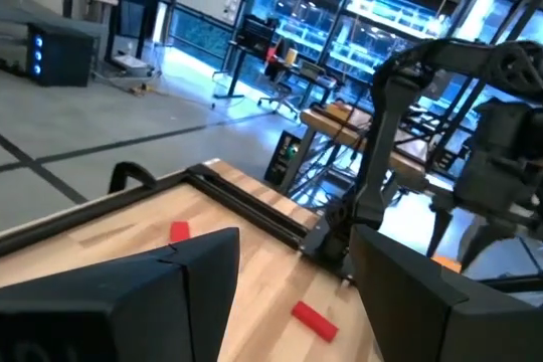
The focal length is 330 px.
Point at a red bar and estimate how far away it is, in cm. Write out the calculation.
Location: (308, 316)
Edge pixels: (295, 305), (334, 336)
Apparent span = sqrt((334 - 295)**2 + (336 - 305)**2) = 50 px
Real span ~ 7.6 cm
Distance from the camera = focal length * real span / apparent span = 330 * 7.6 / 50 = 50.2 cm
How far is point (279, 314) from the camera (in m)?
0.525
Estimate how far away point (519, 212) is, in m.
0.353
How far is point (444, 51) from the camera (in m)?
0.488
